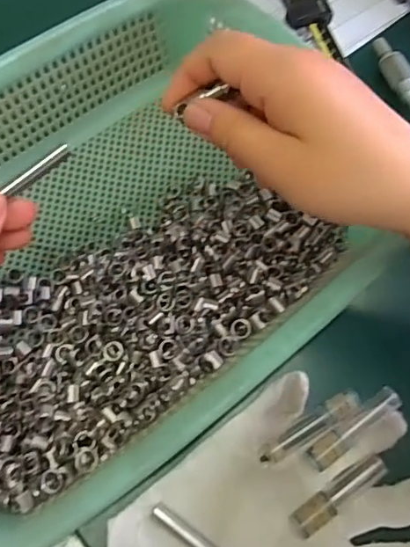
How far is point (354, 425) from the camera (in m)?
0.292
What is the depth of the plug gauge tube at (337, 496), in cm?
28.2
